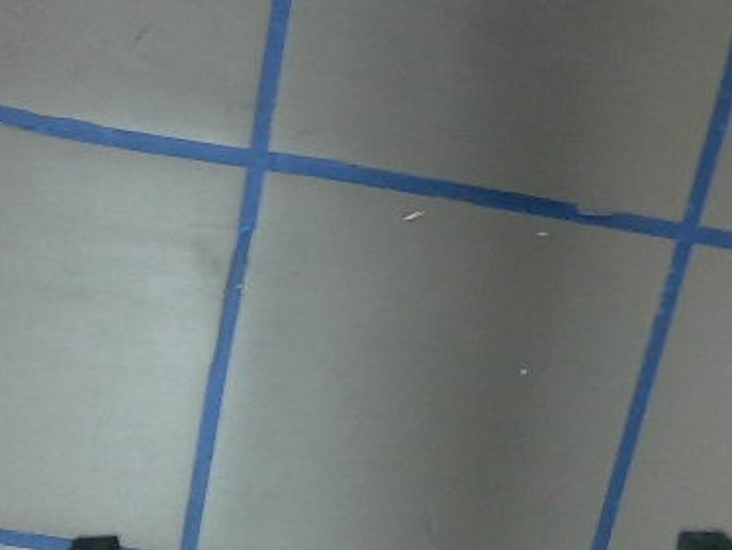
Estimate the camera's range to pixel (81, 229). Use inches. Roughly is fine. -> Estimated at 19 inches.
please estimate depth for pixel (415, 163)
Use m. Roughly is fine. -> It's 0.49 meters away.
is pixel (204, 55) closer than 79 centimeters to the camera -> Yes
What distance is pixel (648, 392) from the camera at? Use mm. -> It's 526 millimeters away.
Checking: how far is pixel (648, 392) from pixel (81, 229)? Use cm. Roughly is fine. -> About 33 centimeters, straight-line.
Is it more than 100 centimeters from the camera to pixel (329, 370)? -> No
